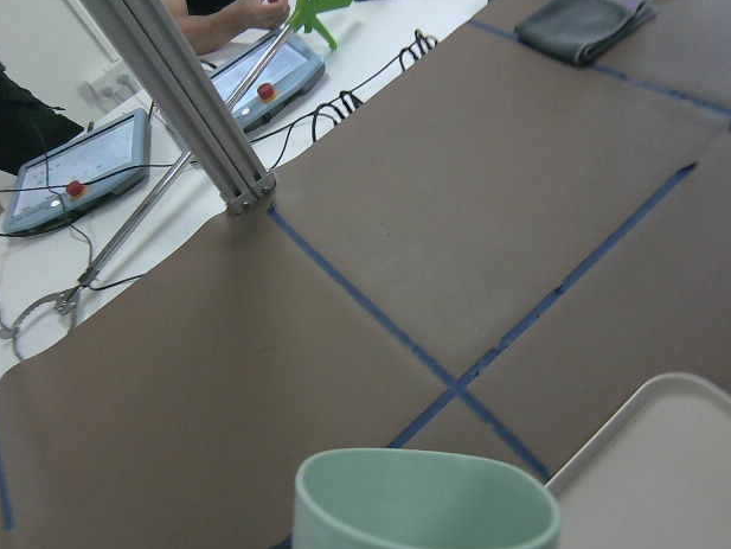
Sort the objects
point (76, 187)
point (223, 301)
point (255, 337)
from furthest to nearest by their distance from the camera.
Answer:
point (76, 187) > point (223, 301) > point (255, 337)

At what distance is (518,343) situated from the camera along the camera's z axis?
0.487 metres

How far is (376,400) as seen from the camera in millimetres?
498

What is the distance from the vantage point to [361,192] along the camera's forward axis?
2.191 feet

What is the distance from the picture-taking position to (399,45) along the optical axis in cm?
102.0

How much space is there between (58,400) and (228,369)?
8.38 inches

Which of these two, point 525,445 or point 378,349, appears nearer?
point 525,445

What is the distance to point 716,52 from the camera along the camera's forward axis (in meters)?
0.620

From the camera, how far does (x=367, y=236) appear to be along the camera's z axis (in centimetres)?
62.1

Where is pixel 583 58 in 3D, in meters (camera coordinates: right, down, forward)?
(0.268, -0.265, 0.673)

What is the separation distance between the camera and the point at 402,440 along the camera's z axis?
1.534 ft

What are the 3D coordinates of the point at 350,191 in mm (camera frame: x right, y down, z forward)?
(-19, -102, 675)

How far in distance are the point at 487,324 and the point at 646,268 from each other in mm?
149

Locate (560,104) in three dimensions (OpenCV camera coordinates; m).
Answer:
(0.231, -0.201, 0.650)

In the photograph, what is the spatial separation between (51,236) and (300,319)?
688 millimetres

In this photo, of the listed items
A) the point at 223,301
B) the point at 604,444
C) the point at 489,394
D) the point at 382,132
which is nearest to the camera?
the point at 604,444

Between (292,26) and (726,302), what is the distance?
859mm

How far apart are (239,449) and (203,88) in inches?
14.87

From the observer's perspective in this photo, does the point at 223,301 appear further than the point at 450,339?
Yes

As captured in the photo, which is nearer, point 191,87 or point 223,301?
point 191,87

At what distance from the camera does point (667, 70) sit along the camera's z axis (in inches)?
24.71

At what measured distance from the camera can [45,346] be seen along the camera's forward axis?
0.843 m

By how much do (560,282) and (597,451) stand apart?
15.9 cm
